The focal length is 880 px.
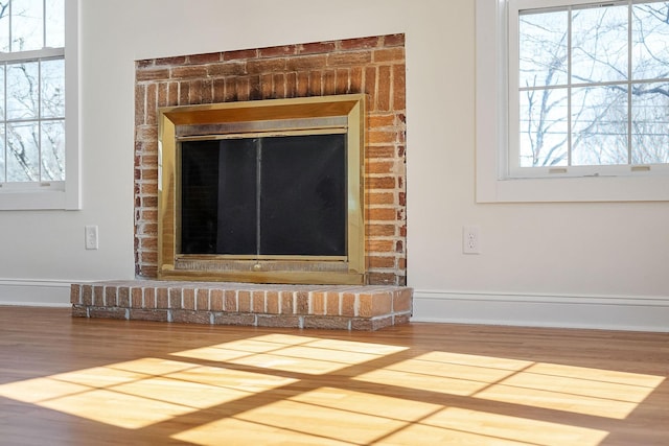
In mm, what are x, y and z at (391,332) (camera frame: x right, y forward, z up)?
(244, 3793, -470)

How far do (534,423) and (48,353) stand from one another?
1895 millimetres

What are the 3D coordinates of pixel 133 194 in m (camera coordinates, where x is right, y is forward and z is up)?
(-1.12, 4.91, 0.16)

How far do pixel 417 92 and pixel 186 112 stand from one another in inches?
50.0

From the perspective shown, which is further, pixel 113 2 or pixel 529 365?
pixel 113 2

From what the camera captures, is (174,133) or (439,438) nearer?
(439,438)

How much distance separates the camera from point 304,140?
14.7ft

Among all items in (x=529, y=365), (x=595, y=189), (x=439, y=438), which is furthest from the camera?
(x=595, y=189)

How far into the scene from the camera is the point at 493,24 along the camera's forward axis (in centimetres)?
411

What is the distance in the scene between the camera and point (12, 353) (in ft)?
10.5

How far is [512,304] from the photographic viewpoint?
13.3ft

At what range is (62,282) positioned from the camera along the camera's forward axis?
16.7 feet

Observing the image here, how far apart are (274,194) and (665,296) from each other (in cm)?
193

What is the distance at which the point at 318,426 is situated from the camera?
2.01m

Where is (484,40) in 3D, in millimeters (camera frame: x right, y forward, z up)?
(700, 4129, 854)

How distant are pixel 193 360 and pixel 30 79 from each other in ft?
9.65

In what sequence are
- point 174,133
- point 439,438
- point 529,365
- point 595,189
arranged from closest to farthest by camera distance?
point 439,438 → point 529,365 → point 595,189 → point 174,133

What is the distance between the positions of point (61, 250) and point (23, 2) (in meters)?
1.53

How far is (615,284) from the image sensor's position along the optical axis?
3.89 m

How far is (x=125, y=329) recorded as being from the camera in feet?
13.0

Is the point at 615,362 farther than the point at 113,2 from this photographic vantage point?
No

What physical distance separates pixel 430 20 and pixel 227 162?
128 cm

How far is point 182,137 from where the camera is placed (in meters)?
4.76
